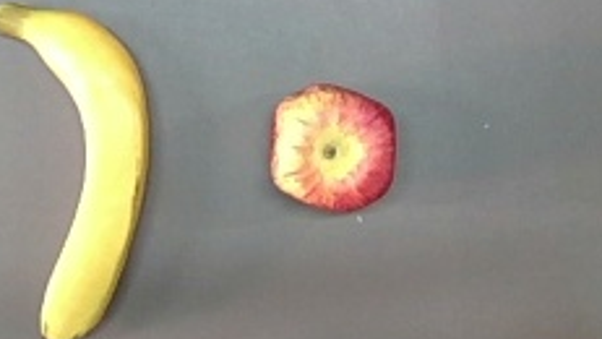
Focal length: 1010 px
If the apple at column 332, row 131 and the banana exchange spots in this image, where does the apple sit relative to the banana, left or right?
left

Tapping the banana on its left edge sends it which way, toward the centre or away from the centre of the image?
toward the centre

